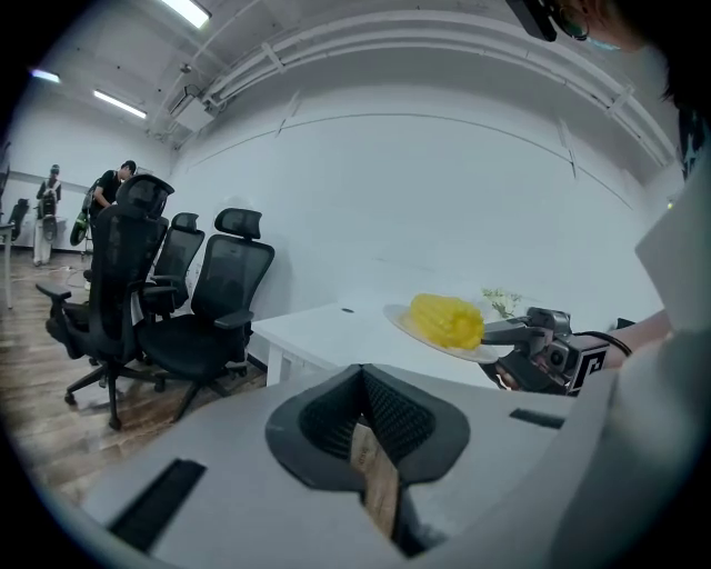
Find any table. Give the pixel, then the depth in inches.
x=322, y=332, 20.4 in
